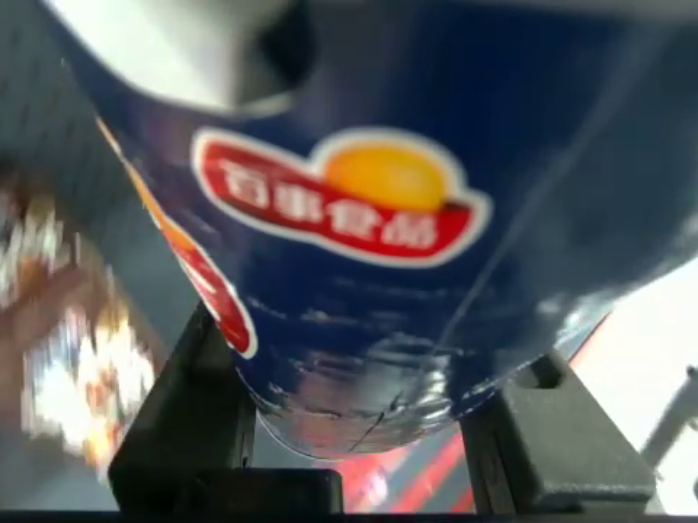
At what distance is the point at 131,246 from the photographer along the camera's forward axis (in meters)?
0.45

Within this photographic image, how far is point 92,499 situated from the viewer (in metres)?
0.32

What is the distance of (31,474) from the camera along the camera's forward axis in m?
0.33

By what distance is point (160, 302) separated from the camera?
16.61 inches

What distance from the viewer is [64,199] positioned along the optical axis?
1.278ft

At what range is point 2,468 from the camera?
32.7cm

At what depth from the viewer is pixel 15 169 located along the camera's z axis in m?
0.34

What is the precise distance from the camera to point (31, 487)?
12.61 inches

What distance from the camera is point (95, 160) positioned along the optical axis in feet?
1.28
